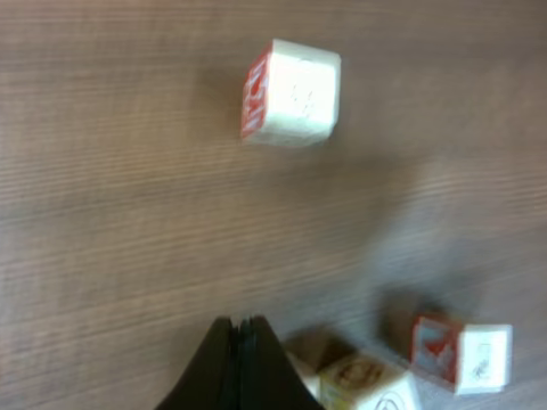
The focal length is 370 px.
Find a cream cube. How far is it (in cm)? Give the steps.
Location: (365, 383)
Opposite edges: (321, 381), (413, 381)
Size in the image = 413 - 321 = 92 px
Real size ≈ 3.8 cm
Distance from the camera = focal length × real size / size in the image = 370 × 3.8 / 92 = 15.3 cm
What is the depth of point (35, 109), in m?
0.140
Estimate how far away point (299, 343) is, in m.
0.171
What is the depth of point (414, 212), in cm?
19.4
